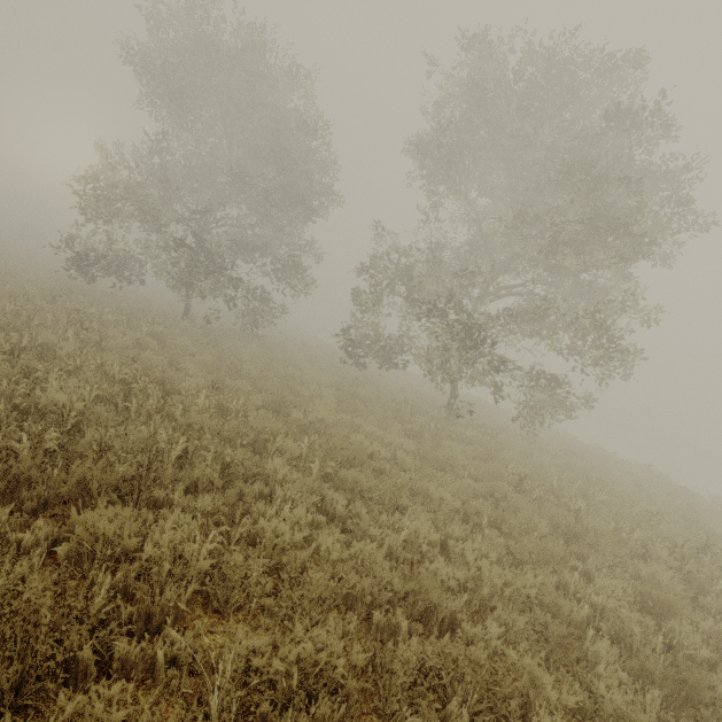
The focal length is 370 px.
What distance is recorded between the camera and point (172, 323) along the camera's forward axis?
16478 mm

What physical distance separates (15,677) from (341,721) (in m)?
2.12

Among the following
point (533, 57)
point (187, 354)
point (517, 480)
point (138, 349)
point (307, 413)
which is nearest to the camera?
point (517, 480)

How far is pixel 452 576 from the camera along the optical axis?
461cm

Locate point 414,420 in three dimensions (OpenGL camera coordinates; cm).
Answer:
(175, -196, -1192)

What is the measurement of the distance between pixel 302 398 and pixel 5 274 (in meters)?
15.1

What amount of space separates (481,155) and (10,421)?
1757 cm

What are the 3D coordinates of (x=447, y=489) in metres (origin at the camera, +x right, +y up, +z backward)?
(1.62, -2.43, -6.89)

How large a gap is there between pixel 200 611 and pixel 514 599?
3.58m

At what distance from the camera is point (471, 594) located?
14.3 feet

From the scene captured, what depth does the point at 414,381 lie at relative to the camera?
82.0 feet

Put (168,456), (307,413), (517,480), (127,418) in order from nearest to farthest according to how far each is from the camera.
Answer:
(168,456), (127,418), (517,480), (307,413)

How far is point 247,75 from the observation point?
15.8 meters

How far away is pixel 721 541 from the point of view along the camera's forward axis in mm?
9955

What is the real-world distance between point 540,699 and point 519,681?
18 centimetres

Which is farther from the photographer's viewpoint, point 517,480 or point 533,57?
point 533,57

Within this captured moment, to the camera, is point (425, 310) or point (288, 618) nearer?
point (288, 618)

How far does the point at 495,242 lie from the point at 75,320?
1566 centimetres

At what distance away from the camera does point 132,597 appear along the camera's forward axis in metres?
3.20

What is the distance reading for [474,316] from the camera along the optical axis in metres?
11.5

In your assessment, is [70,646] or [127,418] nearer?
[70,646]

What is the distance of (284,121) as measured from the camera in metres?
17.3

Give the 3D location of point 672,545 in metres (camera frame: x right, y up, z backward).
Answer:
(6.09, -3.63, -7.13)
